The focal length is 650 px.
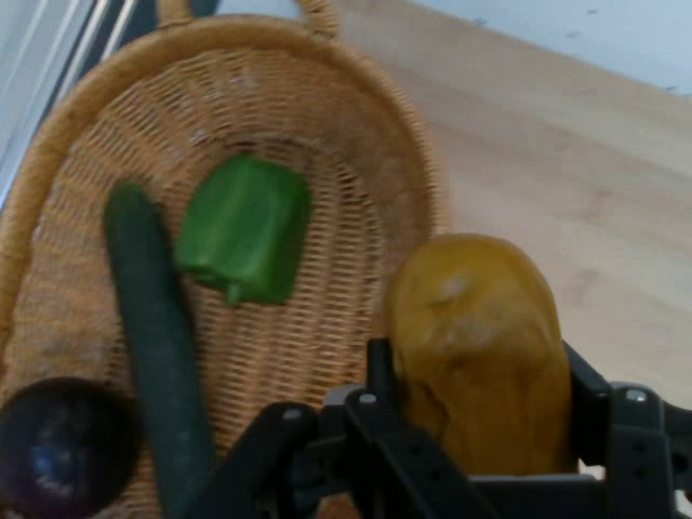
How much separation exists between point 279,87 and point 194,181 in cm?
8.7

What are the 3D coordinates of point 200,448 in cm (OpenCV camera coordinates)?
(-7.9, 10.3, 35.6)

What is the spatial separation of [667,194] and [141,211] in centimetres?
31.5

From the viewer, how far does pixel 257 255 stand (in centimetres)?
35.6

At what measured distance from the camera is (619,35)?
0.40 m

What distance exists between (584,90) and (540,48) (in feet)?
0.13

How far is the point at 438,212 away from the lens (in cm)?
33.3

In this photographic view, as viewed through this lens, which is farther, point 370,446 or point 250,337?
point 250,337

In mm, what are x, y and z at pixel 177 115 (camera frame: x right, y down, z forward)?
(-113, -96, 439)

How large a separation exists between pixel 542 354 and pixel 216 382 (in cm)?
28.6

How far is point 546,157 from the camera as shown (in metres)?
0.39

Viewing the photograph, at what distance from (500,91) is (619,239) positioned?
0.12m

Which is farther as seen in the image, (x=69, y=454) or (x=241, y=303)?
(x=241, y=303)

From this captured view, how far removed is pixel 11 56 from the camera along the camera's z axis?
51.2 cm

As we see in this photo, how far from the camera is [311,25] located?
0.38 m

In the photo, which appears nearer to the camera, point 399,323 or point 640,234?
point 399,323

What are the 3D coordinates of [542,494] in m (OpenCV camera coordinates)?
(0.032, 0.039, 0.109)

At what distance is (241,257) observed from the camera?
1.170ft

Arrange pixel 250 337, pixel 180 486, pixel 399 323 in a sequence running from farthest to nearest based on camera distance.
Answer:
pixel 250 337 > pixel 180 486 > pixel 399 323

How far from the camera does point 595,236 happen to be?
0.38 meters

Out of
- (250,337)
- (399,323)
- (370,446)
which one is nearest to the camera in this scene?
(370,446)

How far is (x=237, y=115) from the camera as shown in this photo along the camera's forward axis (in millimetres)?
437
